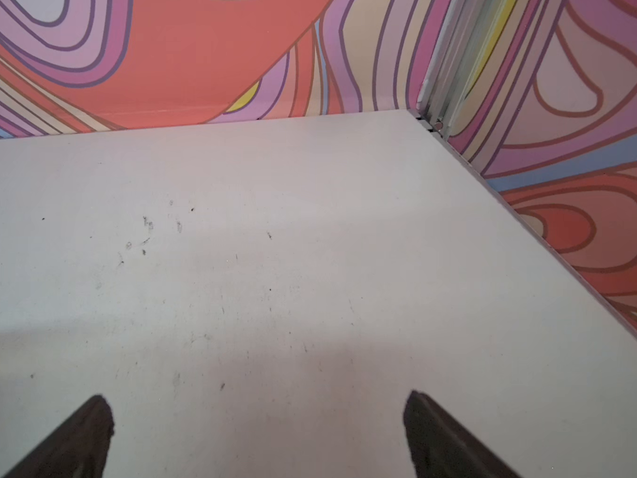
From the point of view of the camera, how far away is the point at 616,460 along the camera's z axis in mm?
183

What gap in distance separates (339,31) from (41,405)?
0.42 metres

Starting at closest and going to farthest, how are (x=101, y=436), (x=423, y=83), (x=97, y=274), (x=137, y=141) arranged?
(x=101, y=436) → (x=97, y=274) → (x=137, y=141) → (x=423, y=83)

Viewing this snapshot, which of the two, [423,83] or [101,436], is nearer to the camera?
[101,436]

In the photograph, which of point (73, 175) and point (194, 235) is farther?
point (73, 175)

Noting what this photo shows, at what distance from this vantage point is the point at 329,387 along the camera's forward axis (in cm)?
17.8

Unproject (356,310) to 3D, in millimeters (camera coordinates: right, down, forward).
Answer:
(22, 44, 214)

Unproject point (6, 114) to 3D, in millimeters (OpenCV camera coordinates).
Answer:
(-373, -140, 307)

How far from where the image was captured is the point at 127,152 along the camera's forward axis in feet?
0.98

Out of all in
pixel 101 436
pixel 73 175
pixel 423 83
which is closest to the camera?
pixel 101 436

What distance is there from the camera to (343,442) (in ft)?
0.53

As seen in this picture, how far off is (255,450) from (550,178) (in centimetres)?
34.9

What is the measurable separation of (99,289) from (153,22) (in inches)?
10.94

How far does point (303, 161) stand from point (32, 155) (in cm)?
28.7

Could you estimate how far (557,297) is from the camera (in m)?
0.25

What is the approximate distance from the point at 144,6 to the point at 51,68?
127 millimetres

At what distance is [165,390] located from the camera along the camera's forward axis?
160mm

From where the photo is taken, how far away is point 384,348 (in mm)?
200

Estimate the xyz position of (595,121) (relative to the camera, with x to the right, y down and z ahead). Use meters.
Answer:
(0.220, -0.091, 0.311)

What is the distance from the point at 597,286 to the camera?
12.79 inches

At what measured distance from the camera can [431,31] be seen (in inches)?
16.03

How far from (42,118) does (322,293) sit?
1.283 feet

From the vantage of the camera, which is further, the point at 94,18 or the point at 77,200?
the point at 94,18
